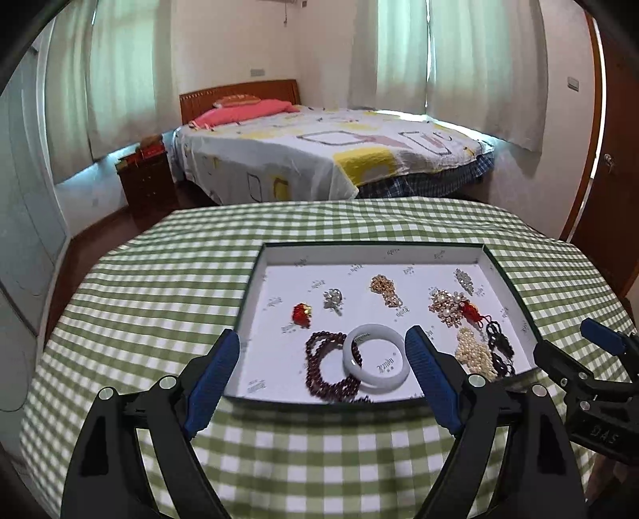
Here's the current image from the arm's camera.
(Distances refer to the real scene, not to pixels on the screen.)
I want to know how far pixel column 153, row 368 is from pixel column 409, row 207.
54.0 centimeters

Tell me the distance between the camera and pixel column 204, row 144.
114.7 centimeters

Which of the two, pixel column 137, row 175 or pixel column 153, row 368, is further from the camera?
pixel column 137, row 175

how far away is pixel column 127, row 162 from pixel column 204, row 144
88.3 centimeters

Pixel column 206, row 179 is how far from the camera?
126.4 centimeters

How far back from the lens is pixel column 127, row 162?
132.1 centimeters

